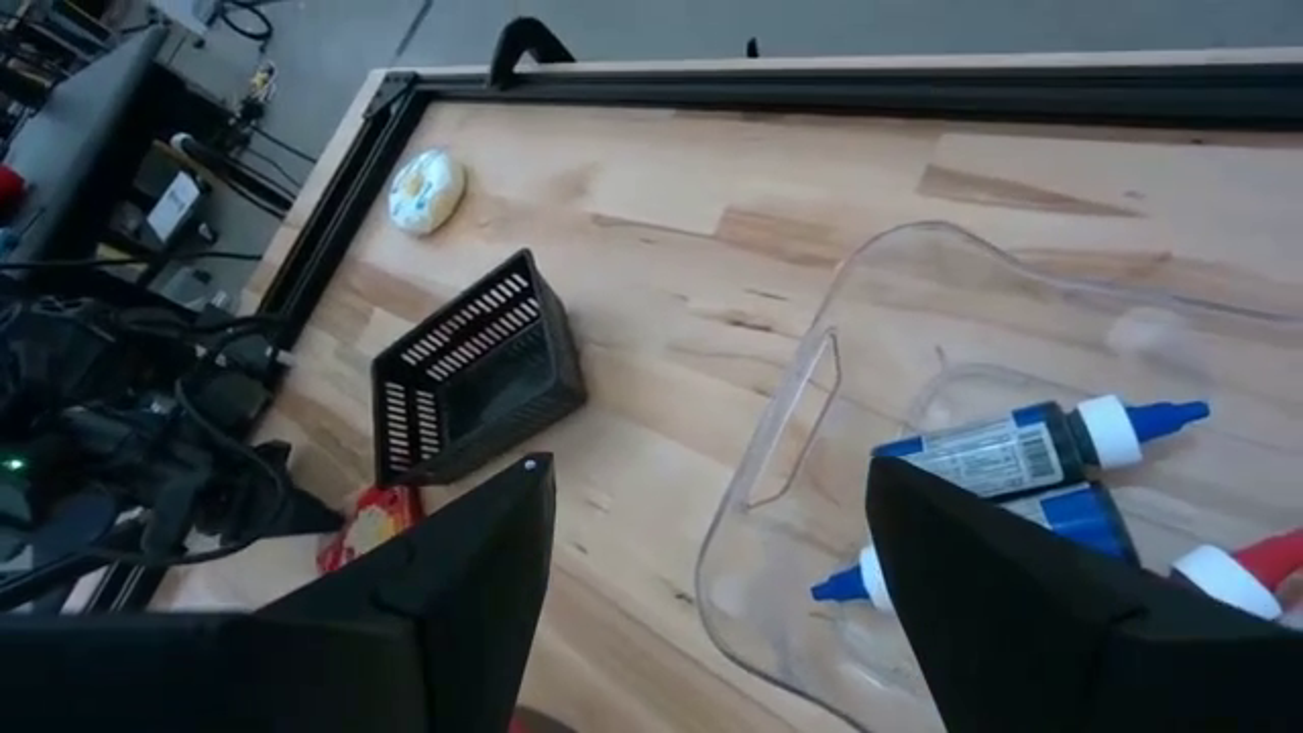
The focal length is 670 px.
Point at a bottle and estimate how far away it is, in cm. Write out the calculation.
Position in the image: (1014, 455)
Edge pixels: (1035, 406), (1052, 486)
Apparent size = sqrt((1052 - 1035)^2 + (486 - 406)^2) = 82 px
Real size: about 3.1 cm
Depth = focal length * real size / apparent size = 670 * 3.1 / 82 = 25.3 cm
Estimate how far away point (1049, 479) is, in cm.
25.1
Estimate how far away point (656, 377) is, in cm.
41.6
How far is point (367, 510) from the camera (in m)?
0.506
